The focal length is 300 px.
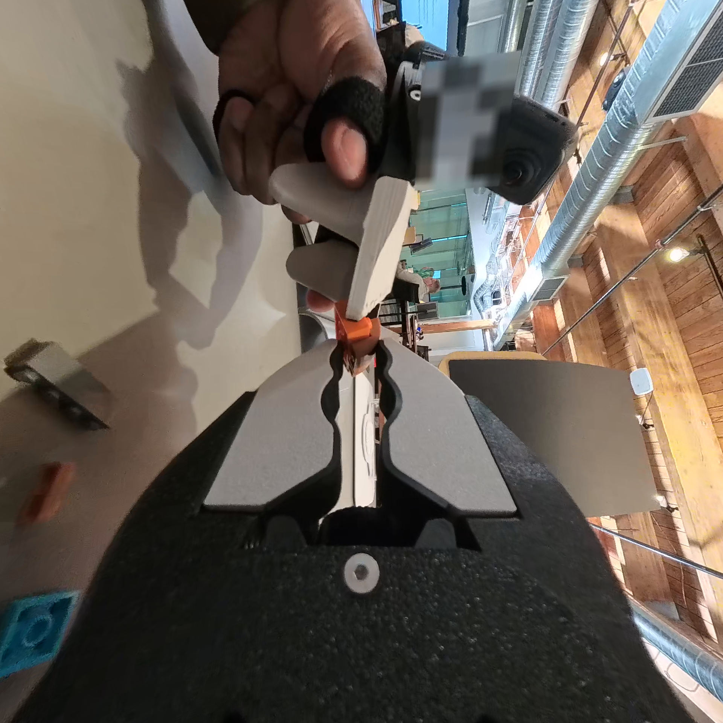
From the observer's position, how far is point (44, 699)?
40 mm

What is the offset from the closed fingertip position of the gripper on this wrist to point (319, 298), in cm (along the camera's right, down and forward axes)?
(-2.5, -2.9, 3.5)

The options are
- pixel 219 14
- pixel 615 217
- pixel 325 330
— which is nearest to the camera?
pixel 219 14

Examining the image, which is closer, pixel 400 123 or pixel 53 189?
pixel 53 189

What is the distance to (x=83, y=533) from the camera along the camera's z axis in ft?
0.334

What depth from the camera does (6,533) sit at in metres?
0.083

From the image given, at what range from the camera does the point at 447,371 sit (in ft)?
1.962

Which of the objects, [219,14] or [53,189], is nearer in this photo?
[53,189]

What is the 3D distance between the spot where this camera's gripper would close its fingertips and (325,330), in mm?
154

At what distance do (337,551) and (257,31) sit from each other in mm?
221

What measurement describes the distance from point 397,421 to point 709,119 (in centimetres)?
388.3

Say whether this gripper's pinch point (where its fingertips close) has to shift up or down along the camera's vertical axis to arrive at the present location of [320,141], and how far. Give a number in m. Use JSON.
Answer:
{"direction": "up", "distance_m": 0.082}

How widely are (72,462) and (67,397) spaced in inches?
0.79

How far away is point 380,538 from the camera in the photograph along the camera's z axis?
17.8 centimetres

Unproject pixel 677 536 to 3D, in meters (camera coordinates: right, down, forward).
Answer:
(3.362, 1.858, 3.230)

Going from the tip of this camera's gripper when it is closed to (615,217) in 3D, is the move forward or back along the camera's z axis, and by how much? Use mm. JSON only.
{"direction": "forward", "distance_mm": 3364}

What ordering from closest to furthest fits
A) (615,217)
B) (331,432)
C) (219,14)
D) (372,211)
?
(331,432), (372,211), (219,14), (615,217)

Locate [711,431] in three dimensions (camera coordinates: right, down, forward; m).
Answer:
(3.153, 0.633, 2.735)

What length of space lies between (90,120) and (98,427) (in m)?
0.114

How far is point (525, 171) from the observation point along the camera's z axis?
177 millimetres

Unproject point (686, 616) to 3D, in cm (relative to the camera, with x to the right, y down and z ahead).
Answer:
(340.9, 268.2, 318.4)

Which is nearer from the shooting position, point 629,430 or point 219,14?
point 219,14

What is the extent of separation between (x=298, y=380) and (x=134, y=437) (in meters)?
0.077

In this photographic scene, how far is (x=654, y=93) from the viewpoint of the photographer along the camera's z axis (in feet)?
6.604

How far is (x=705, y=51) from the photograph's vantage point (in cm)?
177.4

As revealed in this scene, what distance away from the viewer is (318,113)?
11.7cm

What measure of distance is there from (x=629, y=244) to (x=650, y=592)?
12.897ft
